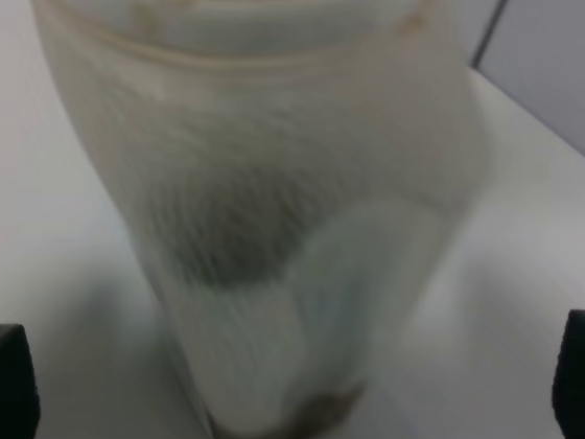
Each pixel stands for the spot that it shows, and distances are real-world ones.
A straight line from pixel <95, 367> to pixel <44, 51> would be 12.6 cm long.
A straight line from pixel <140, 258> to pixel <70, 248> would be 2.2 cm long.
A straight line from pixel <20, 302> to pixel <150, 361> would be 4.3 cm long.
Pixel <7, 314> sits 18.1 cm from the camera.
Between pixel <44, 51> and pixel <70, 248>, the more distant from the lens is pixel <44, 51>.
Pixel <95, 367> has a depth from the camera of 17.3 cm.
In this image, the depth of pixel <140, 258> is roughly 18.9 cm.
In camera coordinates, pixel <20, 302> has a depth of 18.3 cm.
